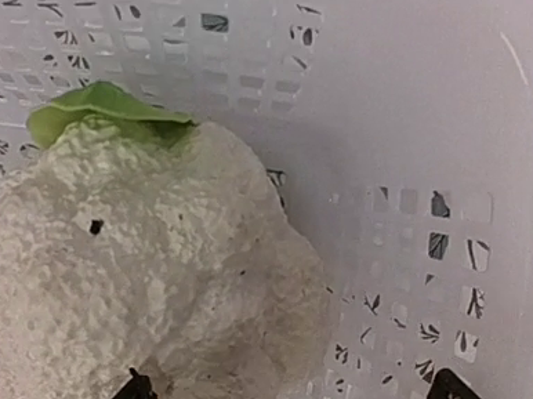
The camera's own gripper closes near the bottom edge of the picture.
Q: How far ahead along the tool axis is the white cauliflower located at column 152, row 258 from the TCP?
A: around 0.021 metres
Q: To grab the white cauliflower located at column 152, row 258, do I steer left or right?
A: left
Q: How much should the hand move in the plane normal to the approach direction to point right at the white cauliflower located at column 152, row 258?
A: 0.031 metres left; 0.022 metres up
